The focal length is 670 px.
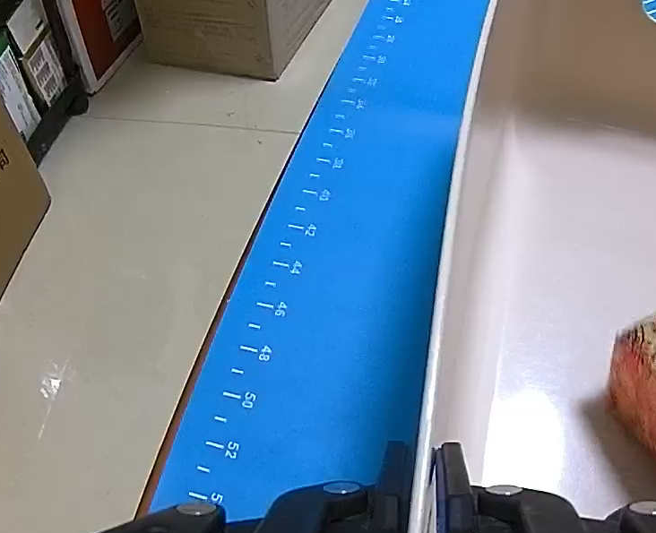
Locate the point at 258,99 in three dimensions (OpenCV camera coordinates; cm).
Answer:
(-11.2, -25.9, 102.4)

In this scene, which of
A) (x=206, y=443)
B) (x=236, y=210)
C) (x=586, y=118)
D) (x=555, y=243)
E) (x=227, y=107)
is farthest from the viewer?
(x=227, y=107)

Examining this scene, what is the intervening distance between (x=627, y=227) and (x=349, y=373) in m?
0.14

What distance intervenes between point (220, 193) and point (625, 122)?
0.68 metres

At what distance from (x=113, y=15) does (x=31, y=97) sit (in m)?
0.21

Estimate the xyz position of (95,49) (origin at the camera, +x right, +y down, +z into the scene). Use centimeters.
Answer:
(-38.8, -35.3, 101.7)

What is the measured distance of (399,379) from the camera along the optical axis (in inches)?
9.52

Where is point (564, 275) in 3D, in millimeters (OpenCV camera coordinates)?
(97, 3, 265)

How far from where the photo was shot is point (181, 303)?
81.7 cm

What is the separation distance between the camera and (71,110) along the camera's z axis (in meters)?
1.02

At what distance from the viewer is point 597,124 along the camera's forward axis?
309 mm

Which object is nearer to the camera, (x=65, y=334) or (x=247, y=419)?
(x=247, y=419)

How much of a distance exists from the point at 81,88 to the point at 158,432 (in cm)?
60.3

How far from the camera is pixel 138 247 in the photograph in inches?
34.27

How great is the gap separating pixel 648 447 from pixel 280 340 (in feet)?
0.47

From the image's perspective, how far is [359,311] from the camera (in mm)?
260

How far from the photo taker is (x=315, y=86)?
1.03m

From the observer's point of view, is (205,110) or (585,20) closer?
(585,20)

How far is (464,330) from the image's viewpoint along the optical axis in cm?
23.7

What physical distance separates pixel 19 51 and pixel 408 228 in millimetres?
812

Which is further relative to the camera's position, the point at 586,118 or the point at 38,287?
the point at 38,287

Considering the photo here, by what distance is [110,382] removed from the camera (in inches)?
29.93

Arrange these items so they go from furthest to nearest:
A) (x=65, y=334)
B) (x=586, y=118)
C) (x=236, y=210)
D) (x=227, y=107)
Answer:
(x=227, y=107) → (x=236, y=210) → (x=65, y=334) → (x=586, y=118)
